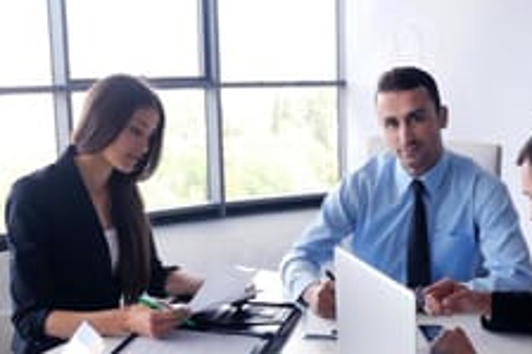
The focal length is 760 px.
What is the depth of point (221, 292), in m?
1.730
